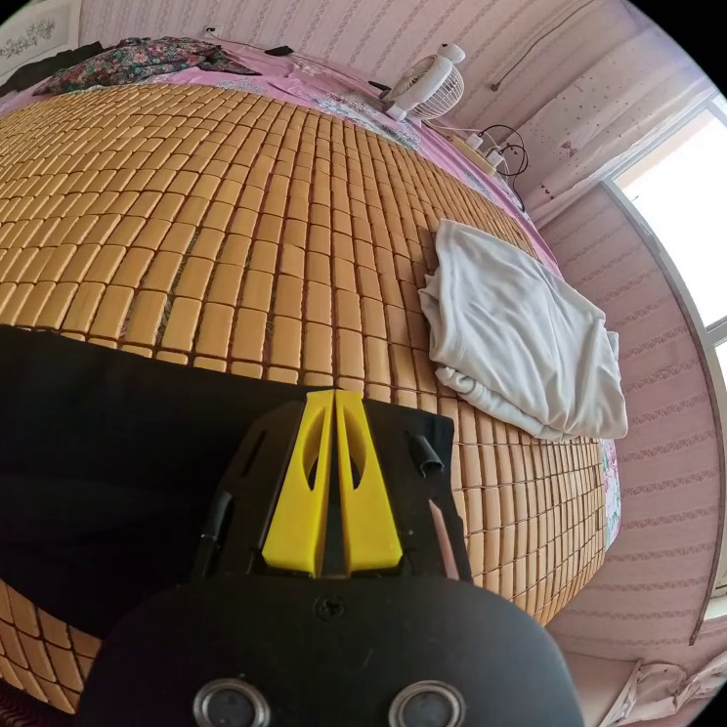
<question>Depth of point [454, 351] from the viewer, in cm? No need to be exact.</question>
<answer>about 22 cm</answer>
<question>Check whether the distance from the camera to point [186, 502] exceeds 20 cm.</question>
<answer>no</answer>
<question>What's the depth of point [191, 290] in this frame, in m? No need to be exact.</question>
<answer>about 0.17 m</answer>
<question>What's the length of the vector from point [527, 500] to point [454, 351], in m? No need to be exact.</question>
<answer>about 0.19 m</answer>
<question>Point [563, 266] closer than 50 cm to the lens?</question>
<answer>no</answer>
